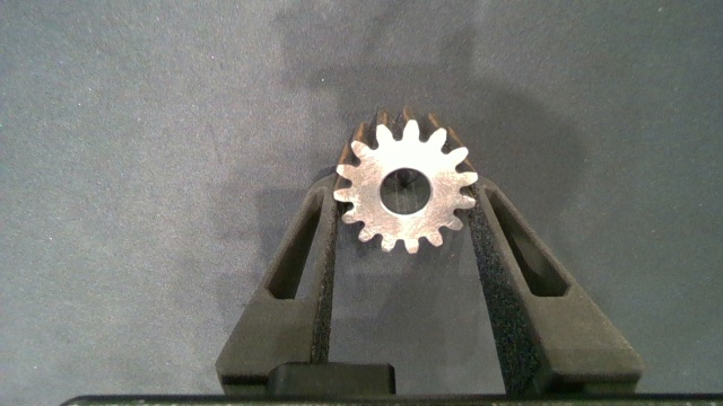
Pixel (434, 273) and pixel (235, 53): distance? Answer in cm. 10.7 centimetres
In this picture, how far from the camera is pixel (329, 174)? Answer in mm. 131 millimetres
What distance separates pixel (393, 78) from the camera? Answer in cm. 11.6 centimetres
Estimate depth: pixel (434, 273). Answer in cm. 14.8 centimetres
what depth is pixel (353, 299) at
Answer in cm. 15.5 centimetres
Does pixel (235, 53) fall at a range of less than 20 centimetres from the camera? yes
